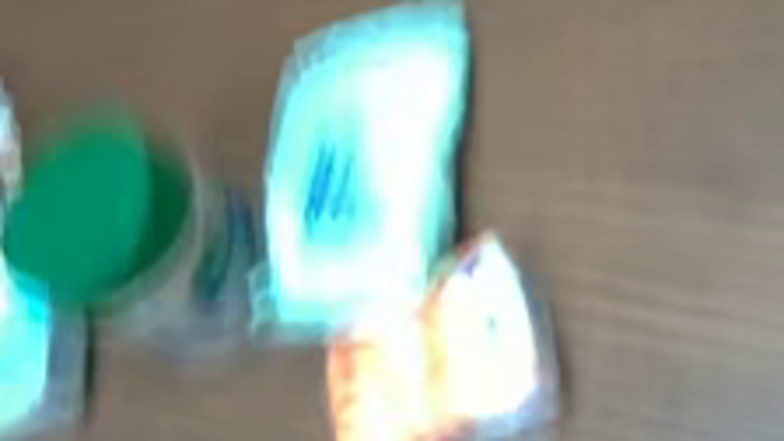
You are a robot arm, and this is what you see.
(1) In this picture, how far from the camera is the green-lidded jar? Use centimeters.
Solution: 37.0cm
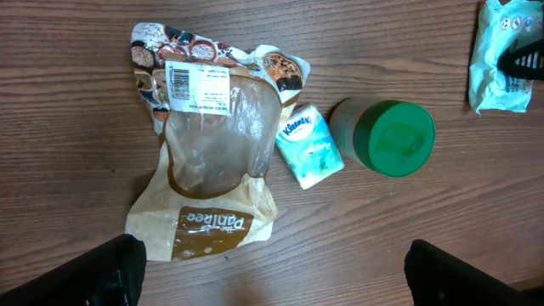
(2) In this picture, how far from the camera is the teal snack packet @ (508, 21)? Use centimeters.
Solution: 30.6cm
